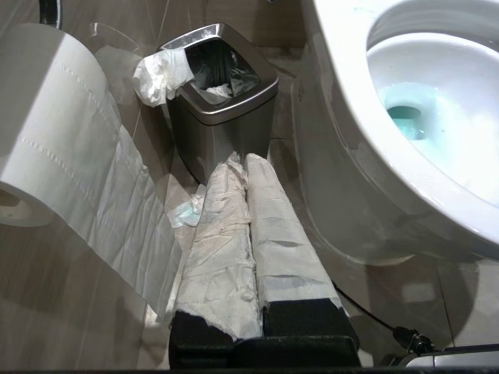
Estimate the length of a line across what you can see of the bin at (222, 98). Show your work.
Real size ~ 23.1 cm
Edge pixels: (169, 117), (278, 80)
Apparent size = sqrt((278 - 169)**2 + (117 - 80)**2) = 115 px
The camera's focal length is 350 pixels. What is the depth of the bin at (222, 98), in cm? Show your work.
Depth = focal length * real size / apparent size = 350 * 23.1 / 115 = 70.3 cm
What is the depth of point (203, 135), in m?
0.667
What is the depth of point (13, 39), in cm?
19.7
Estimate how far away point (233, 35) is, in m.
0.707
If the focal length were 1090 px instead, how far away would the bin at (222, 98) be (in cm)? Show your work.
Depth = focal length * real size / apparent size = 1090 * 23.1 / 115 = 218.9 cm
